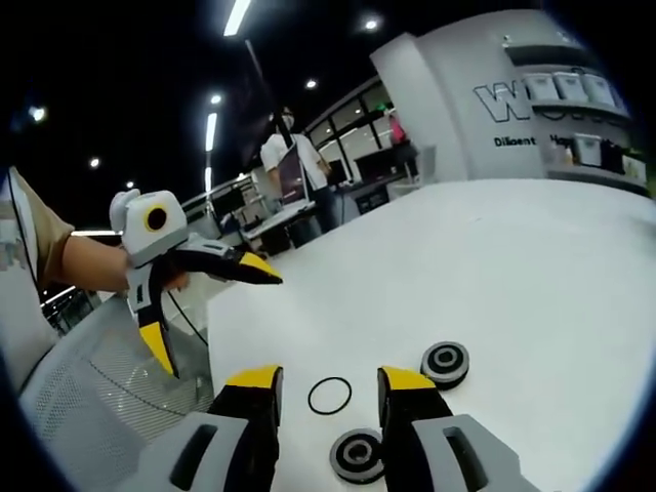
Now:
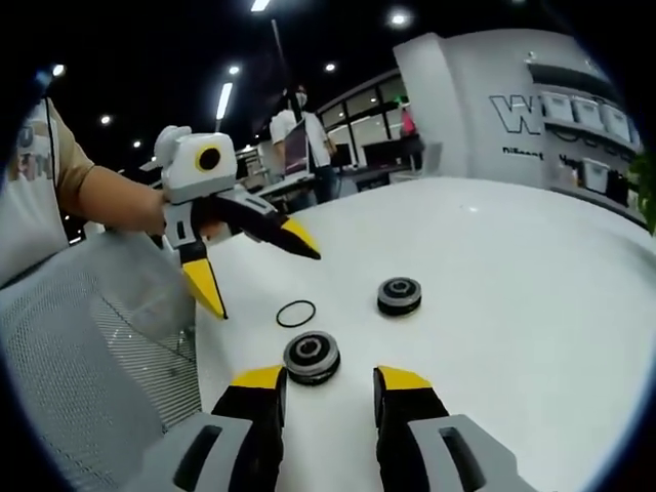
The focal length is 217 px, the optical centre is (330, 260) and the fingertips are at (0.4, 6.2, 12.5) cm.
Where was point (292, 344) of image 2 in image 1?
[338, 447]
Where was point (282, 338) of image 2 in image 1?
[320, 430]
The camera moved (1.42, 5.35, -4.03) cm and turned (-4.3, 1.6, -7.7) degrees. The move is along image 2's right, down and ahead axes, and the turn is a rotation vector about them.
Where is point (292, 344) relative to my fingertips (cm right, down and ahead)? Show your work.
Match in image 1: (338, 447)
Lens distortion: too large to triangulate
Depth ~ 15.6 cm
Right of the camera ~ -2.9 cm
Down from the camera ~ 6.5 cm
Offset = (right, down, depth) - fingertips = (-2.9, 6.5, 15.6) - (0.4, 6.2, 12.5) = (-3.3, 0.3, 3.1) cm
Between the fingers? no
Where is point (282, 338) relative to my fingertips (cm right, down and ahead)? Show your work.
Match in image 1: (320, 430)
Lens distortion: too large to triangulate
Depth ~ 18.9 cm
Right of the camera ~ -4.5 cm
Down from the camera ~ 7.3 cm
Offset = (right, down, depth) - fingertips = (-4.5, 7.3, 18.9) - (0.4, 6.2, 12.5) = (-4.9, 1.1, 6.4) cm
Between the fingers? no
